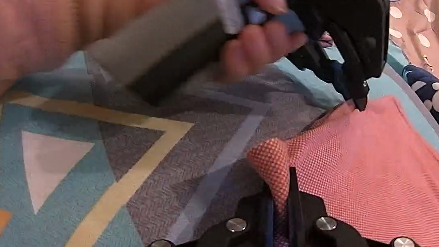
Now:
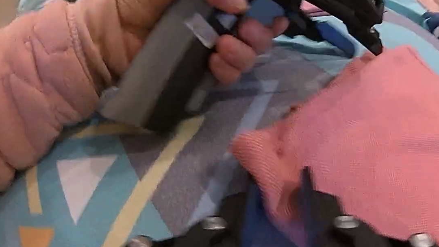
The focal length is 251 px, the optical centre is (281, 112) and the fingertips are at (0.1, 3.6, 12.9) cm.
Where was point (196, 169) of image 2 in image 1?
[178, 177]
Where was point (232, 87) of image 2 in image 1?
[222, 99]
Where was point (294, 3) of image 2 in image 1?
[318, 29]
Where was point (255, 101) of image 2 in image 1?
[243, 120]
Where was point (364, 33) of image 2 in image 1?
[359, 83]
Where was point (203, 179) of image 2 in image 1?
[184, 190]
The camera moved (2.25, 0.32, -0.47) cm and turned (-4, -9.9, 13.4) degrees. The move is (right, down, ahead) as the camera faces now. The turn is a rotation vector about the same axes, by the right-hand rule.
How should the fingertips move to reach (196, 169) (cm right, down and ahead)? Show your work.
Same point in image 1: (178, 177)
Lens distortion: noticeable, but triangulation still works here
Corrected for the turn = (178, 177) rotated by (4, 9.9, -13.4) degrees = (241, 172)
Disparity in x = 241 - 196 = 45 px
Pixels from centre = 241 - 281 = -40 px
Depth = (focal length * move right - pixels from centre * move ahead) / disparity = (251 * 2.25 - (-40) * (-0.47)) / 45 = (564.75 - 18.8) / 45 = 545.95 / 45 = 12.1 cm
Right of the camera ≈ -4.4 cm
Down from the camera ≈ 2.9 cm
Offset = (right, down, depth) - fingertips = (-4.4, 2.9, 12.1) - (0.1, 3.6, 12.9) = (-4.5, -0.7, -0.8) cm
Between the fingers? maybe
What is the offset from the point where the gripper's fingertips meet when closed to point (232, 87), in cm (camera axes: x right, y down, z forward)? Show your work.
Same point in image 1: (222, 99)
Lens distortion: small
Corrected for the turn = (222, 99) rotated by (4, 9.9, -13.4) degrees = (263, 91)
Disparity in x = 263 - 232 = 31 px
Pixels from centre = 263 - 281 = -18 px
Depth = (focal length * move right - pixels from centre * move ahead) / disparity = (251 * 2.25 - (-18) * (-0.47)) / 31 = (564.75 - 8.46) / 31 = 556.29 / 31 = 17.9 cm
Right of the camera = (x - centre x) * depth / focal length = (232 - 281) * 17.9 / 251 = -3.5 cm
Down from the camera = (y - centre y) * depth / focal length = (87 - 112) * 17.9 / 251 = -1.8 cm
Offset = (right, down, depth) - fingertips = (-3.5, -1.8, 17.9) - (0.1, 3.6, 12.9) = (-3.6, -5.4, 5.0) cm
Between the fingers? no
